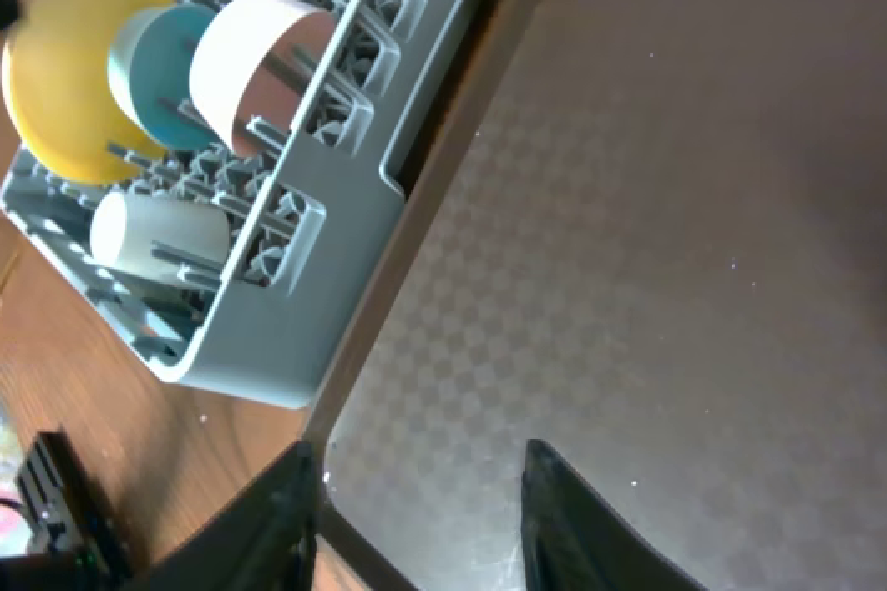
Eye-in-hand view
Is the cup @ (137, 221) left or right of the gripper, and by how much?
left by 202 millimetres
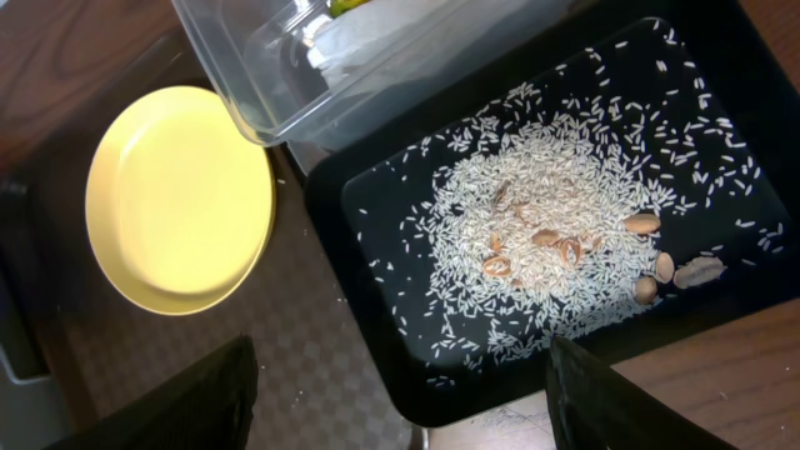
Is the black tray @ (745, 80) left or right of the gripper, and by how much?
right by 196 millimetres
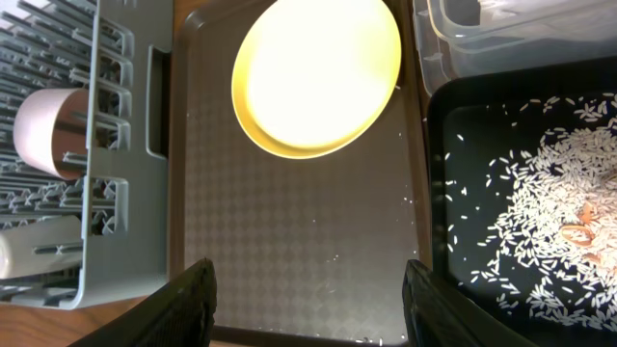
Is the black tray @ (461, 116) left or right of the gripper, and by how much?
right by 131 millimetres
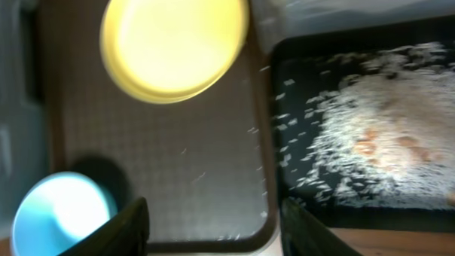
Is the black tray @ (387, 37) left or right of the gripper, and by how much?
right by 178 millimetres
